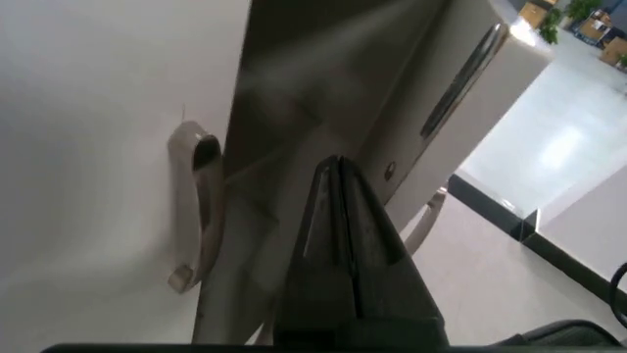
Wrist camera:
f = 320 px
[INFO] est. distance the surface at (x=593, y=252) to the surface at (x=554, y=223) (inches): 6.3
[INFO] the surface at (x=554, y=223) depth from viewpoint (inches): 42.1
[INFO] the surface at (x=593, y=252) distance from viewpoint (inches): 42.0
